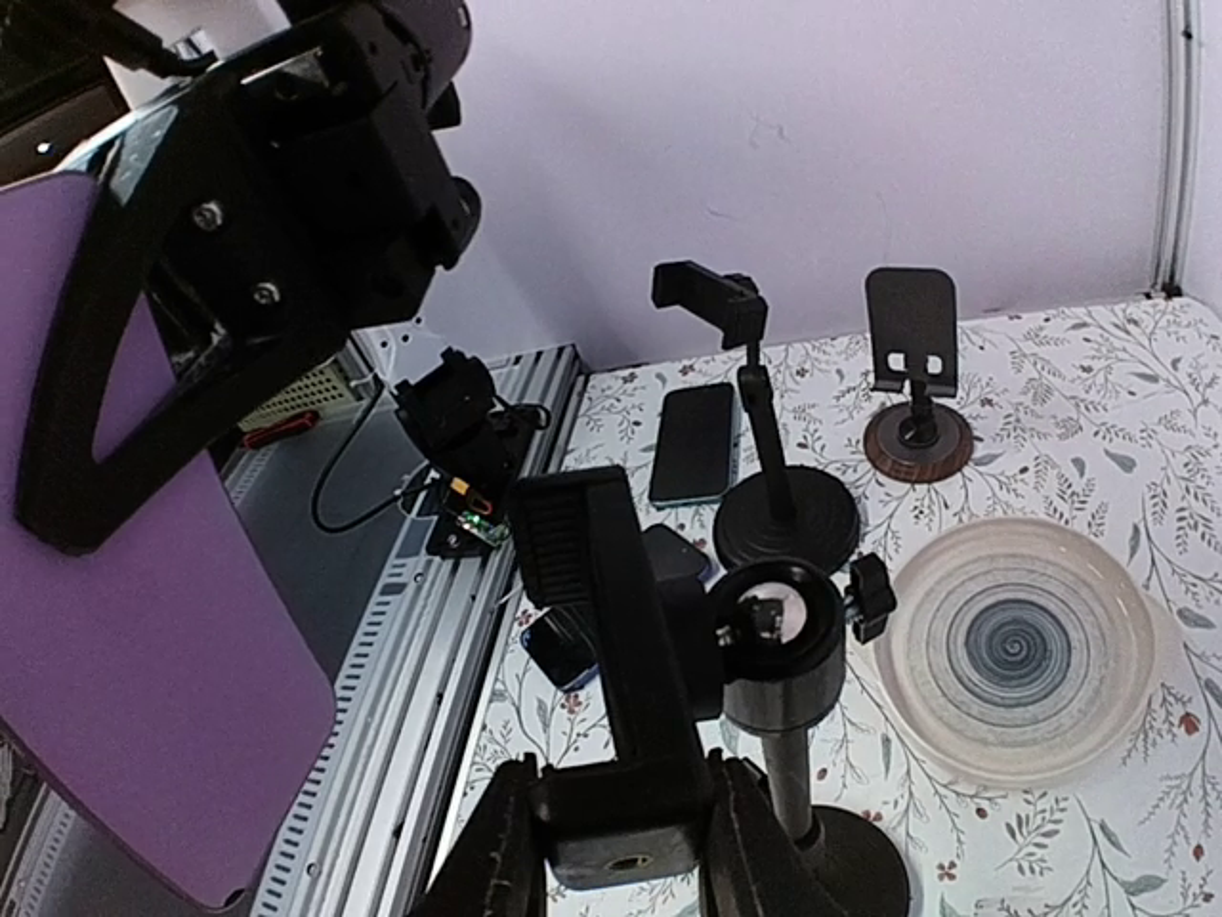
**Determine whether the phone at (694, 459) is narrower than 50 mm.**
no

**Which of these two is further from the camera: the small stand at (919, 440), the swirl-patterned plate?**
the small stand

